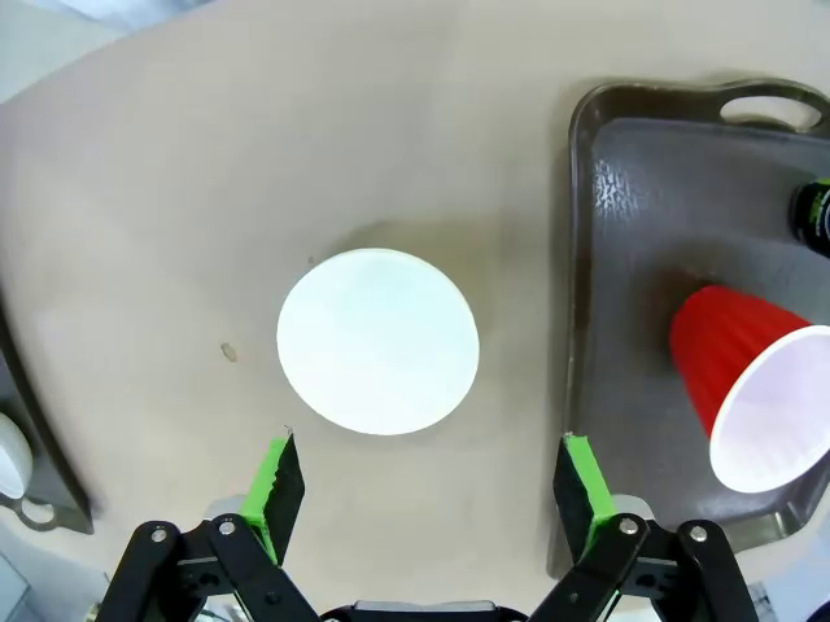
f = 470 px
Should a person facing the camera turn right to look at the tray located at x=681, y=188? no
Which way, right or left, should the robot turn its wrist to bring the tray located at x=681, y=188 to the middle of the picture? right
